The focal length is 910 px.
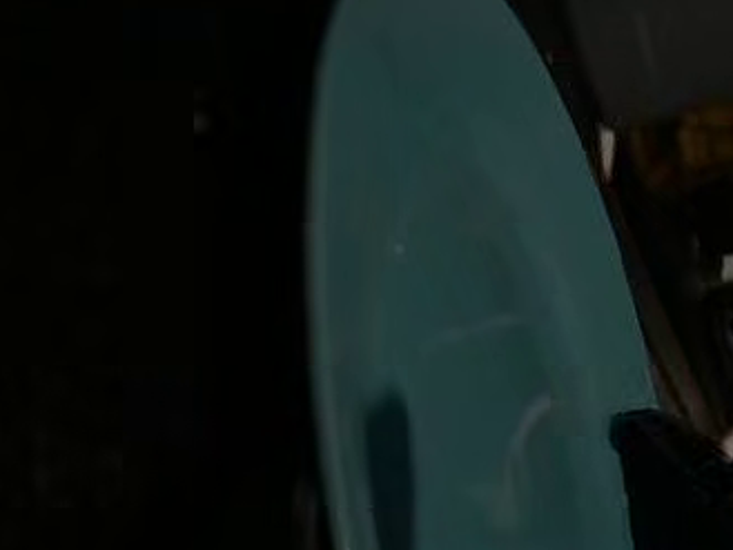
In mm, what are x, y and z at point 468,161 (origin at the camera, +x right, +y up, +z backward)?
(22, 25, -196)

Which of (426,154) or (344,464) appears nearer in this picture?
(344,464)

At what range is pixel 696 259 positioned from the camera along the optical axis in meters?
0.631

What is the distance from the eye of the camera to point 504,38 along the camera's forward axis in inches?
7.71

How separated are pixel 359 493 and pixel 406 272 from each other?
7.7 centimetres

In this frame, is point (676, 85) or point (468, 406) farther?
point (676, 85)

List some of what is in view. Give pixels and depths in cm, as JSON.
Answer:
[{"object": "plate", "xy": [453, 466], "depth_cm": 15.9}]

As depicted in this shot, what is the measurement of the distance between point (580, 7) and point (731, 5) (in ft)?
0.209

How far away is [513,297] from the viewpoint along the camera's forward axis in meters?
0.210

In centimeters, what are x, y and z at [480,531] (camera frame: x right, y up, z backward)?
(2.1, -4.7, -16.1)

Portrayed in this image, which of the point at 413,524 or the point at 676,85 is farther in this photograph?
the point at 676,85

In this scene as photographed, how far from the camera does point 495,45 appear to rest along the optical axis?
0.634 feet

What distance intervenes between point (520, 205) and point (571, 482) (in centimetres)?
6.8

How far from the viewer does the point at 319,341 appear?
9.3 cm

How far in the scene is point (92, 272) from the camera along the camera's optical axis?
0.117 meters

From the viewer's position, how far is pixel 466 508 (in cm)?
15.9

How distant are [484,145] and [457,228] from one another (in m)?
0.024

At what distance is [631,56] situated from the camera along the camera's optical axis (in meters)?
0.402
